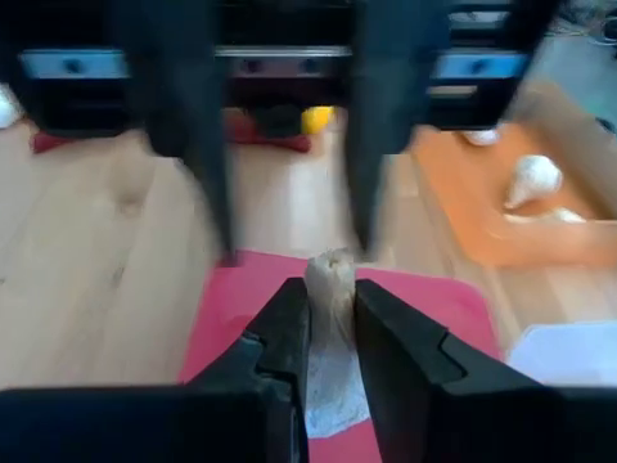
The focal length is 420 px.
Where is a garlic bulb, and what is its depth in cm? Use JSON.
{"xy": [539, 178], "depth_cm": 42.3}
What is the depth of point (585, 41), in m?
3.101
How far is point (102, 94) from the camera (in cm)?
15.8
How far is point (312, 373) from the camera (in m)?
0.105
